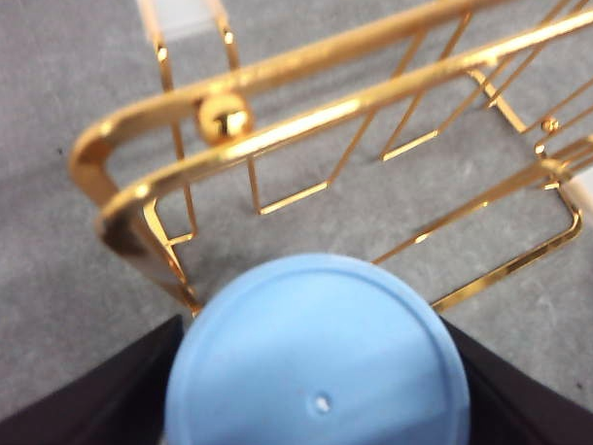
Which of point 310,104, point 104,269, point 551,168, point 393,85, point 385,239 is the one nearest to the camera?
point 393,85

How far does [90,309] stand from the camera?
0.736 ft

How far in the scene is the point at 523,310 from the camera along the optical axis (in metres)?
0.250

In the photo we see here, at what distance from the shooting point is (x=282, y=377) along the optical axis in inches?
3.26

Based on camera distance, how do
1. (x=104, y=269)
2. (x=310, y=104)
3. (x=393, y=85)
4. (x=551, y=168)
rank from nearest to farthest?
(x=393, y=85), (x=551, y=168), (x=104, y=269), (x=310, y=104)

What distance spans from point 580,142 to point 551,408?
7.6cm

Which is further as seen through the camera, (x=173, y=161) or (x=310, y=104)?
(x=310, y=104)

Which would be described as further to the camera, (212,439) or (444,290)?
(444,290)

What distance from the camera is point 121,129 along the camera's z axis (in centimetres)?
7.1

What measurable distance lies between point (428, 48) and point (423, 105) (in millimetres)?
45

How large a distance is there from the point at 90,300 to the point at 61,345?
24mm

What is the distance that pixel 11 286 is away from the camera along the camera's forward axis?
0.224m

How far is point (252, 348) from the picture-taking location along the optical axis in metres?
0.084

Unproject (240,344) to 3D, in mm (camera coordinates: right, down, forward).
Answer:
(-11, 23, 84)

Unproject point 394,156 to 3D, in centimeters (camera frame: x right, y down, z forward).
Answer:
(6.0, -4.1, 27.1)

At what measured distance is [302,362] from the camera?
0.274ft

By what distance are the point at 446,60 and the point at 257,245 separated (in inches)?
6.91

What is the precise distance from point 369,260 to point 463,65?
0.578 ft

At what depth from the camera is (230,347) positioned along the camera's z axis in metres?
0.083

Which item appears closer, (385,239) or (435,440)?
(435,440)

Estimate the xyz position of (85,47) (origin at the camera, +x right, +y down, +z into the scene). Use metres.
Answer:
(-0.128, -0.106, 0.271)

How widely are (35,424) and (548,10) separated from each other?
0.387 meters

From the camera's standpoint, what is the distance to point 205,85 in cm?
7.1
